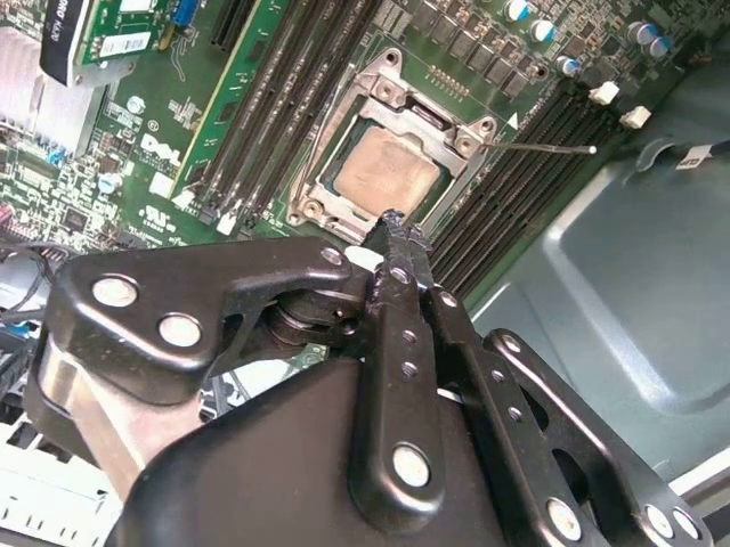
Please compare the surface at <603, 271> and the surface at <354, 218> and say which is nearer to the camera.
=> surface at <603, 271>
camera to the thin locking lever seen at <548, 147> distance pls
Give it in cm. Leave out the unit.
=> 22.1
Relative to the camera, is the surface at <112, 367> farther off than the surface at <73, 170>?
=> nope
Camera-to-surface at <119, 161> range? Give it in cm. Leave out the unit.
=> 23.0
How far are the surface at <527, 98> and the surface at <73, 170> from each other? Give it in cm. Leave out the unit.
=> 23.1
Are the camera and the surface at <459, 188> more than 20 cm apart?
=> yep
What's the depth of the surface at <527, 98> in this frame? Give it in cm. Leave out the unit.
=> 21.3
